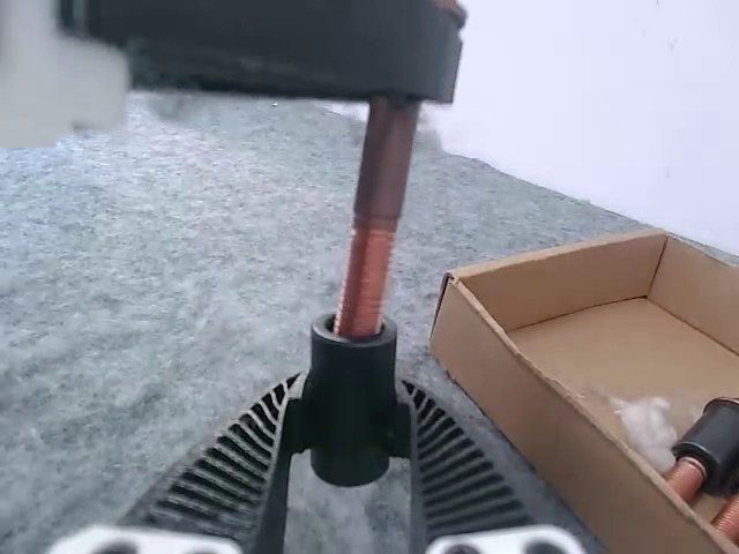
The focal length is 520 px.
Seen from the camera, of pixel (176, 152) and pixel (378, 366) the further one is pixel (176, 152).
Pixel (161, 423) appears at a camera distance of 19 cm.
By my estimate, pixel (395, 199) is 11 cm from the camera.
From the lens, pixel (276, 268) is about 30 cm away.
Pixel (276, 268) and pixel (395, 199) sit about 20 cm from each other.
